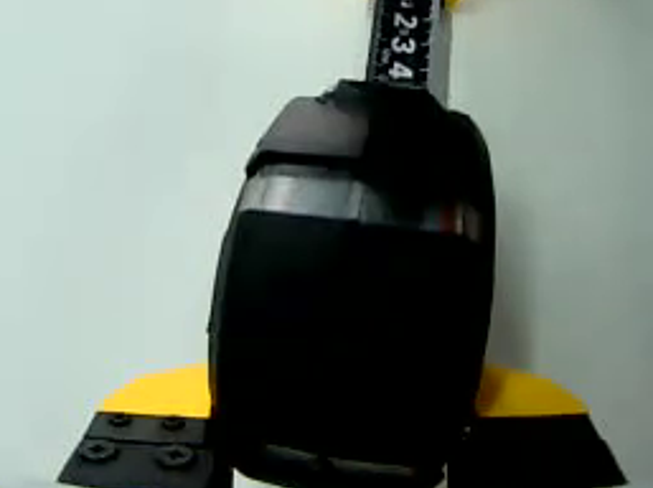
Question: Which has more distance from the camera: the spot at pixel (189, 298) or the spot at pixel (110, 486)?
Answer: The spot at pixel (189, 298).

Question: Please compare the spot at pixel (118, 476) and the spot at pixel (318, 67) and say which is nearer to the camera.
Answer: The spot at pixel (118, 476).

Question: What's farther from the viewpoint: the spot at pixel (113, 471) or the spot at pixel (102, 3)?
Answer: The spot at pixel (102, 3).

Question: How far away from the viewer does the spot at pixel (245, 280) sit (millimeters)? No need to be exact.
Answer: About 78 millimetres.

